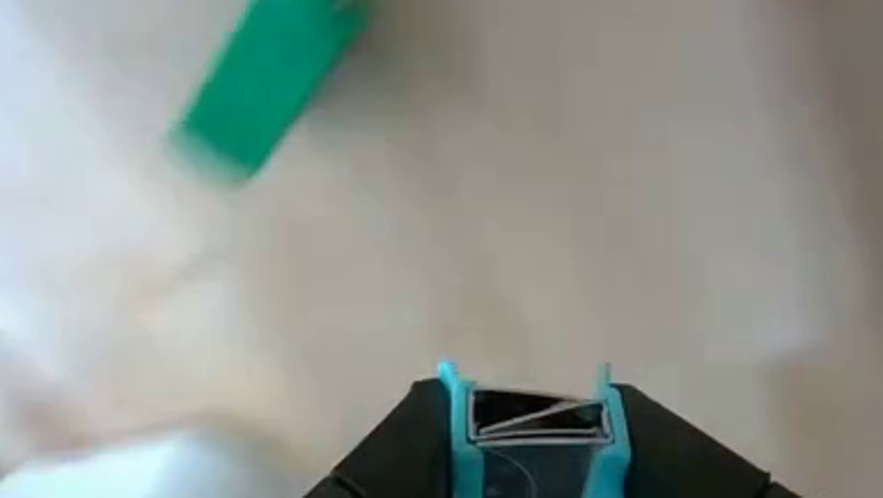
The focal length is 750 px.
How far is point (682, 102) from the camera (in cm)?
13.8
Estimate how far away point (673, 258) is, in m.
0.16
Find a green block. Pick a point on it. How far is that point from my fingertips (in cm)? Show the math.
Where the fingertips would meet: at (532, 435), depth ≈ 11.0 cm
Green block: at (303, 21), depth ≈ 12.5 cm
Forward = object depth - fingertip depth = 12.5 - 11.0 = 1.5 cm
Right of the fingertips ≈ -3.7 cm
Down from the fingertips ≈ -6.7 cm
Total distance = sqrt(forward^2 + right^2 + down^2) = sqrt(1.5^2 + (-3.7)^2 + (-6.7)^2) = 7.8 cm
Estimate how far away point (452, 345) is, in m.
0.19
